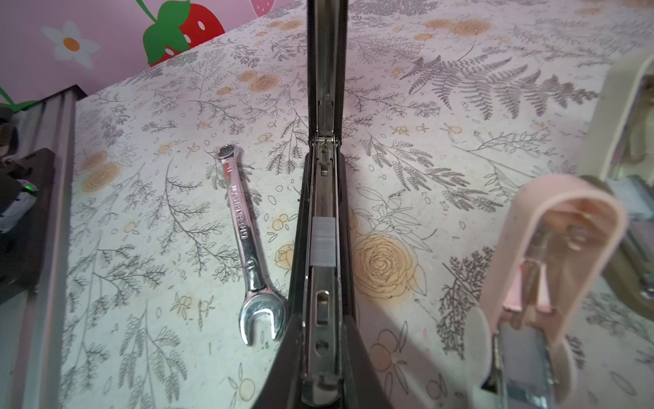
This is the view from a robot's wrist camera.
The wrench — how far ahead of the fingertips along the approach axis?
That'd be 3.1cm.
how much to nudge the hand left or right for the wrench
3.3cm to the left or so.
